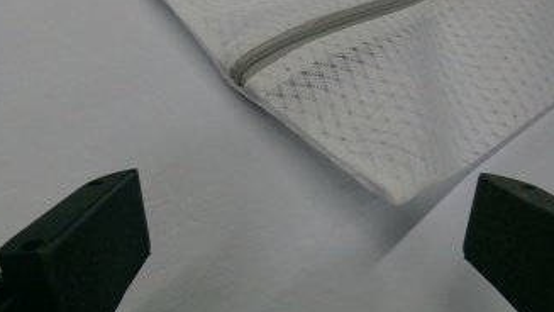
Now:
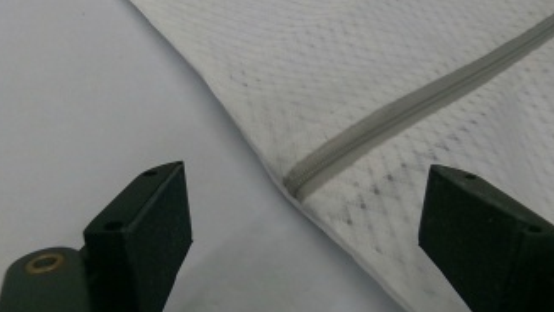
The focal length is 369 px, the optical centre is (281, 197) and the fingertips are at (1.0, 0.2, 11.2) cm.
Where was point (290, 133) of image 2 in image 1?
[236, 36]
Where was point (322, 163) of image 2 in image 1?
[261, 54]
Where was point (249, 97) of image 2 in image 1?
[206, 14]
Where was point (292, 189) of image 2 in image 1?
[237, 77]
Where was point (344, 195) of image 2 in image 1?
[278, 76]
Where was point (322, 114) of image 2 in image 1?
[264, 22]
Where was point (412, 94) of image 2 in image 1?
[343, 11]
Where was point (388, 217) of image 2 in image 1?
[312, 89]
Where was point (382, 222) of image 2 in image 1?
[307, 93]
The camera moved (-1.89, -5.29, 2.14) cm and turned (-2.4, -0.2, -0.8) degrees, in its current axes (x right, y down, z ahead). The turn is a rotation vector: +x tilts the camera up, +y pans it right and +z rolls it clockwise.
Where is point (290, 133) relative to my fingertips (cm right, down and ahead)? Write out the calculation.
Match in image 1: (236, 36)
Lens distortion: small
Without the rotation = (236, 36) rotated by (2.4, 0.2, 0.8) degrees = (239, 17)
Parallax in y = 17 - 133 = -116 px
Pixels from centre = 17 - 197 = -180 px
Depth = (focal length * move down - pixels from centre * move ahead) / parallax = (369 * (-5.29) - (-180) * 2.14) / (-116) = (-1952.01 - (-385.2)) / (-116) = -1566.81 / (-116) = 13.5 cm
Right of the camera = (x - centre x) * depth / focal length = (290 - 281) * 13.5 / 369 = 0.3 cm
Down from the camera = (y - centre y) * depth / focal length = (133 - 197) * 13.5 / 369 = -2.3 cm
From the fingertips = (right, down, depth) - fingertips = (0.3, -2.3, 13.5) - (1.0, 0.2, 11.2) = (-0.7, -2.5, 2.3) cm
Between the fingers? no
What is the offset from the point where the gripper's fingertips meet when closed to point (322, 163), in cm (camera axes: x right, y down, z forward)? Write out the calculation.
Match in image 1: (261, 54)
Lens distortion: small
Without the rotation = (261, 54) rotated by (2.4, 0.2, 0.8) degrees = (264, 36)
Parallax in y = 36 - 163 = -127 px
Pixels from centre = 36 - 197 = -161 px
Depth = (focal length * move down - pixels from centre * move ahead) / parallax = (369 * (-5.29) - (-161) * 2.14) / (-127) = (-1952.01 - (-344.54)) / (-127) = -1607.47 / (-127) = 12.7 cm
Right of the camera = (x - centre x) * depth / focal length = (322 - 281) * 12.7 / 369 = 1.4 cm
Down from the camera = (y - centre y) * depth / focal length = (163 - 197) * 12.7 / 369 = -1.2 cm
From the fingertips = (right, down, depth) - fingertips = (1.4, -1.2, 12.7) - (1.0, 0.2, 11.2) = (0.4, -1.4, 1.5) cm
Between the fingers? no
